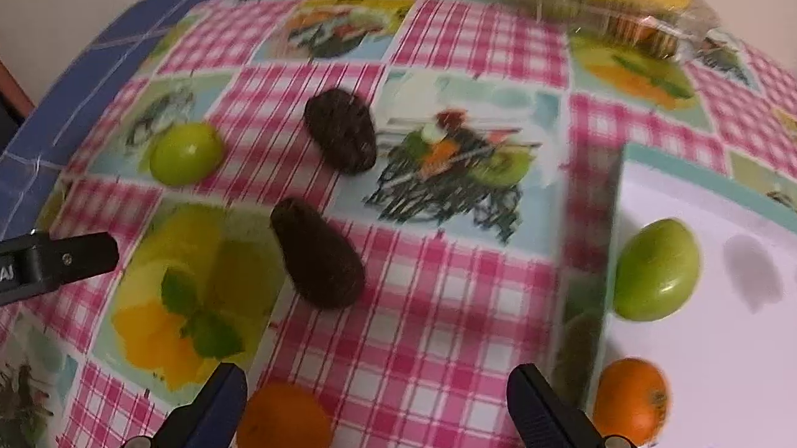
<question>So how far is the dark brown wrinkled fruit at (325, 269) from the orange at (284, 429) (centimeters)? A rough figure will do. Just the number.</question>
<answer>6</answer>
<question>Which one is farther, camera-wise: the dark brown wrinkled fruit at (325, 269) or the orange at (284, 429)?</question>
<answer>dark brown wrinkled fruit</answer>
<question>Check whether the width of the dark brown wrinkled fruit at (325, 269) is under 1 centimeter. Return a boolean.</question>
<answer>False</answer>
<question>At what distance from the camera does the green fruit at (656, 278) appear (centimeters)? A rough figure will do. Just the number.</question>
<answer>12</answer>
